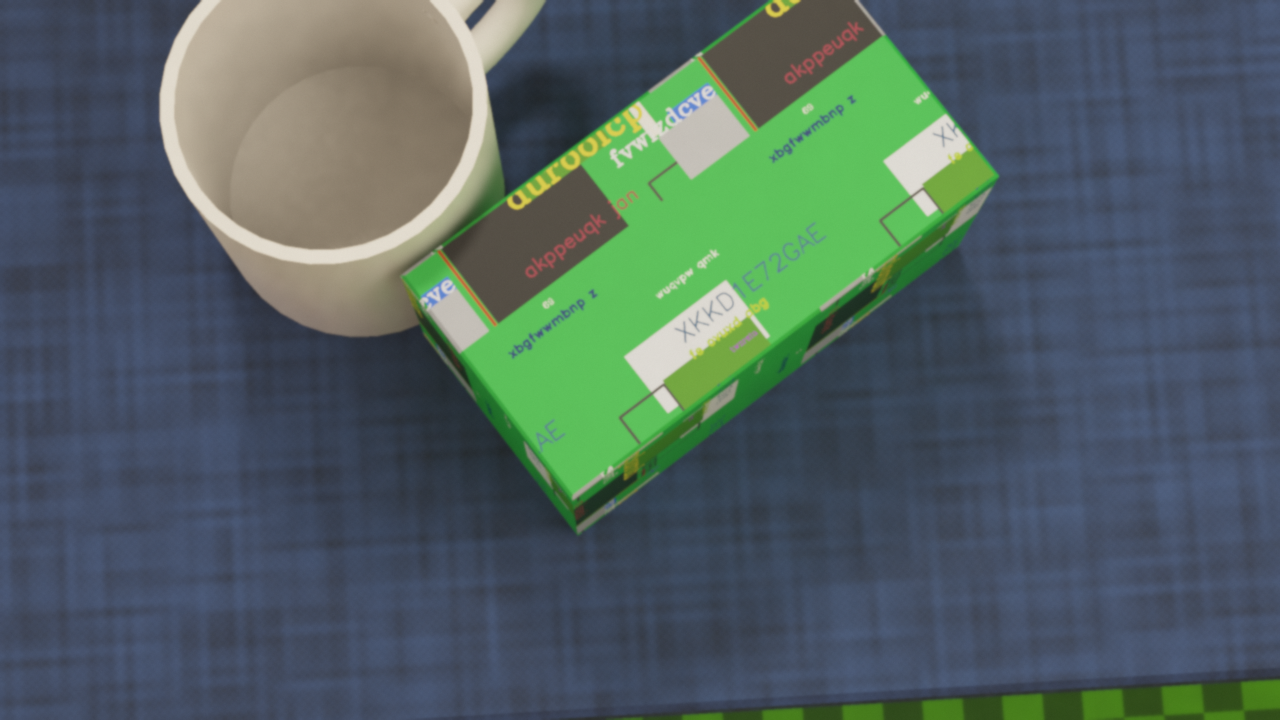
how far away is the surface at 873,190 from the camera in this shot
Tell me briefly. 0.638 meters from the camera.
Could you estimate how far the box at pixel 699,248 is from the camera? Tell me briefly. About 0.636 meters.
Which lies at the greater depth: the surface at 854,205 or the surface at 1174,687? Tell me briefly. It would be the surface at 1174,687.
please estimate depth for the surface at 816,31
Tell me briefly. It's roughly 0.644 meters from the lens.
